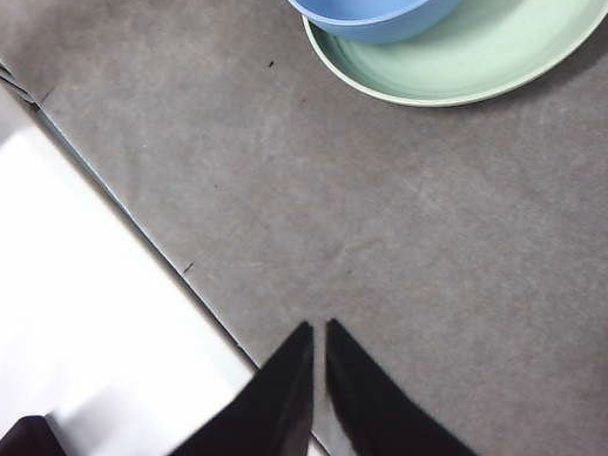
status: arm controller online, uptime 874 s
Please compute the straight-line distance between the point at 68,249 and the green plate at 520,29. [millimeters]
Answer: Best guess: 347 millimetres.
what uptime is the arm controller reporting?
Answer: 874 s
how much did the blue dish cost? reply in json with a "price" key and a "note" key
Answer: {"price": null, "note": "can't tell the price from a photo"}
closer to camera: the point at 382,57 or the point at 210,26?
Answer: The point at 382,57 is closer.
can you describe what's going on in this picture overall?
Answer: it's a close view of a mottled grey surface, with some blue and pale green dishware cut off by the top edge. a plain white area runs along the lower left past a diagonal edge. dark, blurry gripper fingers poke in from the bottom.
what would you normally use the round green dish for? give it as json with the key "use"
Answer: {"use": "holding or serving food"}
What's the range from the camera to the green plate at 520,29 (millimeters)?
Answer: 308 millimetres or so.
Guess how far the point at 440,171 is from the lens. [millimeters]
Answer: Estimated at 317 millimetres.
